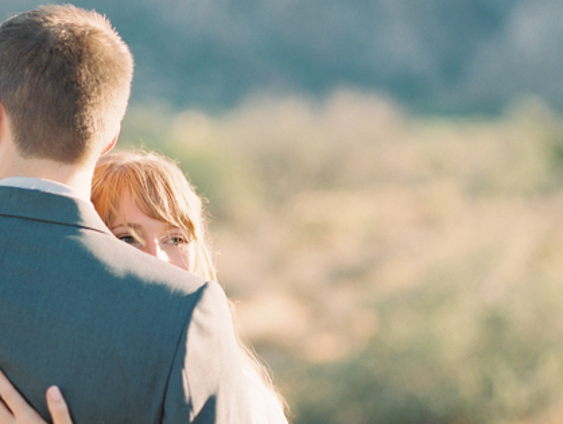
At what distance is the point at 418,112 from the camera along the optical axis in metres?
55.9

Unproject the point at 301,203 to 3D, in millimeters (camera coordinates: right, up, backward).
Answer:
(514, 219, -21778)

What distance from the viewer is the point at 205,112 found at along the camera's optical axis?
54.2 meters

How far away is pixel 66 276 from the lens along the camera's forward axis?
1386mm

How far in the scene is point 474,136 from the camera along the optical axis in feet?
98.9

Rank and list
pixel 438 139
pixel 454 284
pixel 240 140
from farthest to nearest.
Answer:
pixel 438 139
pixel 240 140
pixel 454 284

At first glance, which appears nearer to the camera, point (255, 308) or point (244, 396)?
point (244, 396)

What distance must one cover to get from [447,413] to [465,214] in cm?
1057

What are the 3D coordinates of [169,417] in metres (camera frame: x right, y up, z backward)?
(-0.19, -0.35, -1.37)

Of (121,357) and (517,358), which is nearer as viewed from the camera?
(121,357)

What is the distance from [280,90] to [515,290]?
5091cm

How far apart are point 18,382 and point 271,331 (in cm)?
1117

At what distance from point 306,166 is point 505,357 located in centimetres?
1668

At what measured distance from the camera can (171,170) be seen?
84.7 inches

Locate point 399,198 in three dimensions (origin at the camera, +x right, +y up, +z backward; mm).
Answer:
(3068, 360, -21520)

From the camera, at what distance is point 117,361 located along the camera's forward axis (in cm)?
137

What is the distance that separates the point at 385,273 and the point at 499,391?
576 cm

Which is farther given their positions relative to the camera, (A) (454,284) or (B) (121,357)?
(A) (454,284)

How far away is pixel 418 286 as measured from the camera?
9616mm

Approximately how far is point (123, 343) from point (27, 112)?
45 centimetres

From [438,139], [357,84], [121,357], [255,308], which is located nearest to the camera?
[121,357]

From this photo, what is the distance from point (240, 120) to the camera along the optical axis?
26291mm

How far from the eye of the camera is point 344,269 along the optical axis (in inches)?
618
